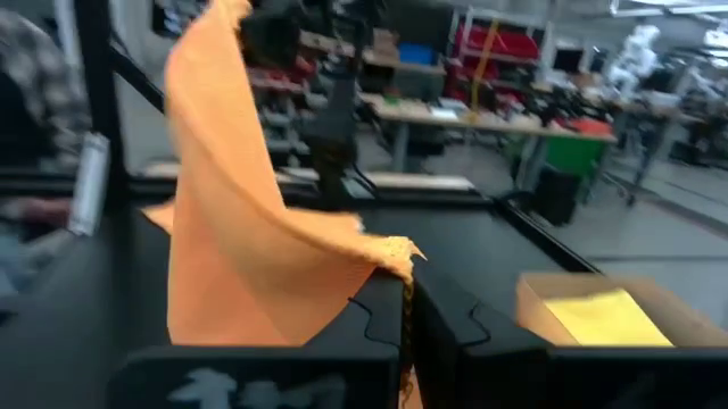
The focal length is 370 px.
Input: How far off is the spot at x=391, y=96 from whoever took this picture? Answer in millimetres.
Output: About 2536 millimetres
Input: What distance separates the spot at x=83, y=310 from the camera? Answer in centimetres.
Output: About 36.7 centimetres
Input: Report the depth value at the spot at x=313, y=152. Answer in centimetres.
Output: About 66.7 centimetres
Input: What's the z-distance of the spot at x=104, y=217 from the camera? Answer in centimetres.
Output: About 52.9 centimetres
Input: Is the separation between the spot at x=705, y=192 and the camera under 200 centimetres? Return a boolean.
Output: False
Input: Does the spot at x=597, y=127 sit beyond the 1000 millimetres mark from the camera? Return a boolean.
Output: True
